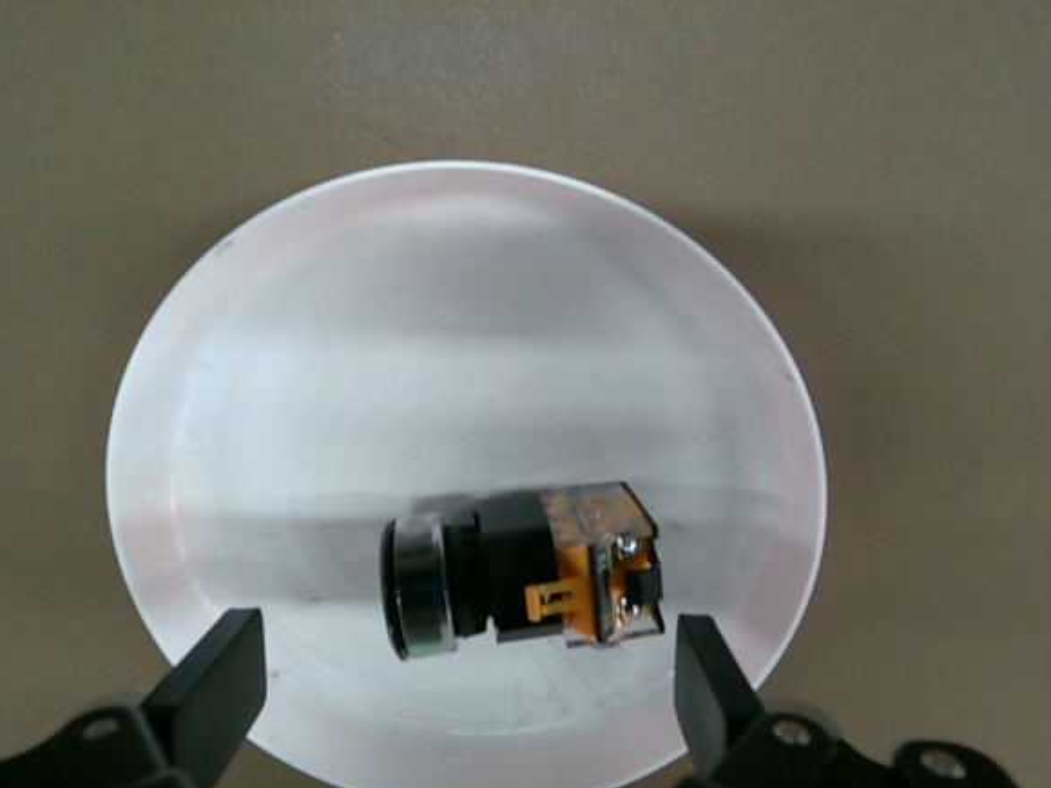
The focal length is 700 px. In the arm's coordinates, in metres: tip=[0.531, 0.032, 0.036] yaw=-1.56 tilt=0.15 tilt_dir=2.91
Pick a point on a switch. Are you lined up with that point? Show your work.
Switch: at (519, 587)
Spot straight below the gripper: (478, 618)
Error right in the image ≈ 0.010 m
Error up in the image ≈ 0.009 m
Image right, in the arm's axes = (cos(yaw), sin(yaw)) = (cos(-1.56), sin(-1.56)) = (0.011, -1.000)
Image up, in the arm's axes = (-sin(yaw), cos(yaw)) = (1.000, 0.011)
Move = error right * image right + error up * image up = 0.010 * (0.011, -1.000) + 0.009 * (1.000, 0.011) = (0.009, -0.010) m
Goal = tip + move = (0.531, 0.032) + (0.009, -0.010) = (0.540, 0.022) m
Distance to move = sqrt(0.009^2 + (-0.010)^2) = 0.013 m
Lined up (within 0.02 m)? 0.013 < 0.02, so yes
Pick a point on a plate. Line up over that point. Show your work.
Plate: at (462, 337)
Spot straight below the gripper: (478, 618)
Error right in the image ≈ -0.004 m
Error up in the image ≈ 0.063 m
Image right, in the arm's axes = (cos(yaw), sin(yaw)) = (cos(-1.56), sin(-1.56)) = (0.011, -1.000)
Image up, in the arm's axes = (-sin(yaw), cos(yaw)) = (1.000, 0.011)
Move = error right * image right + error up * image up = -0.004 * (0.011, -1.000) + 0.063 * (1.000, 0.011) = (0.063, 0.005) m
Goal = tip + move = (0.531, 0.032) + (0.063, 0.005) = (0.594, 0.037) m
Distance to move = sqrt(0.063^2 + 0.005^2) = 0.063 m
Lined up already (within 0.02 m)? 0.063 >= 0.02, so no
